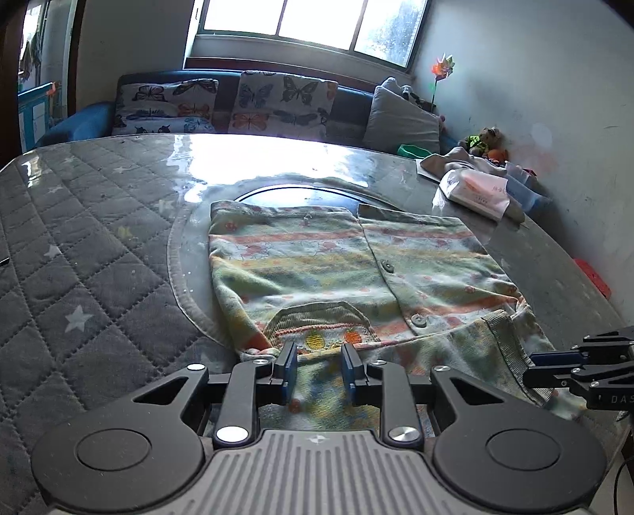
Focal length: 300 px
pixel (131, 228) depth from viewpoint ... 24.2 cm
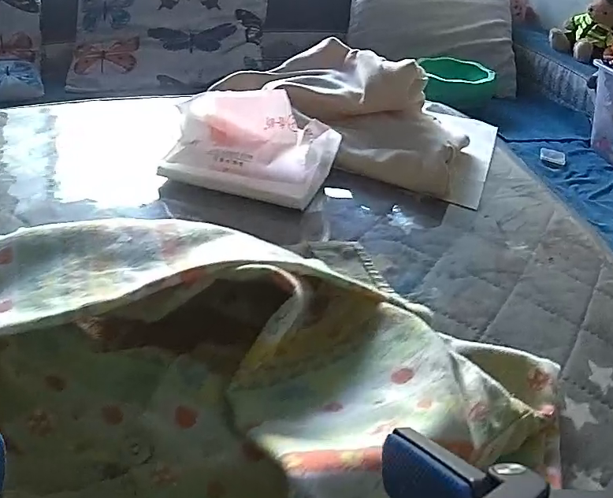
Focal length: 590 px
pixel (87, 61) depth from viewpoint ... 169.9 cm
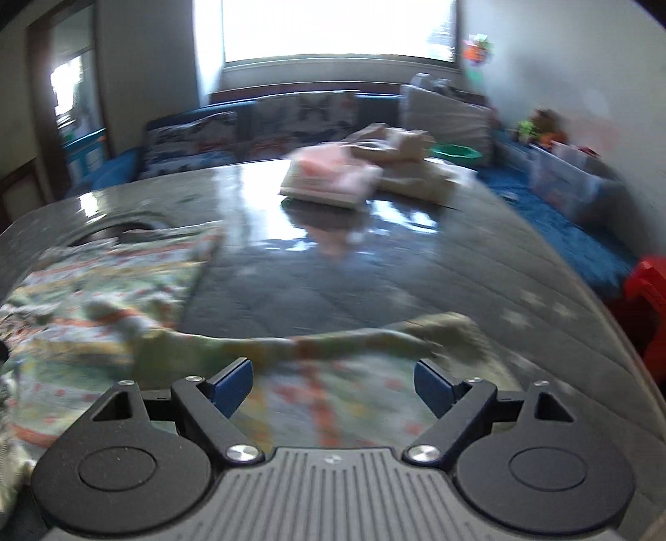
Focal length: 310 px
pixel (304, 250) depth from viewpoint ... 31.6 cm
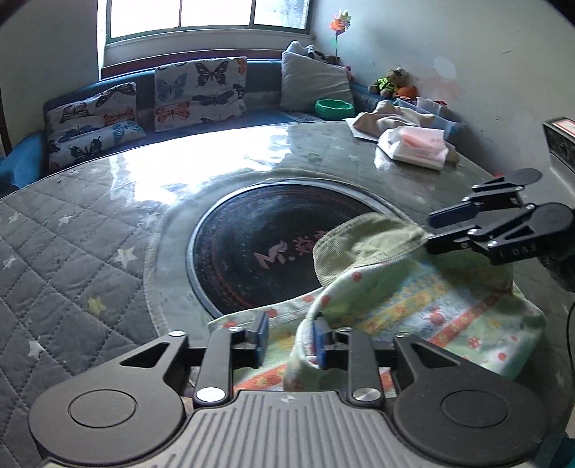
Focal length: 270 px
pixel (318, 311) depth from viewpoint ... 17.0 cm
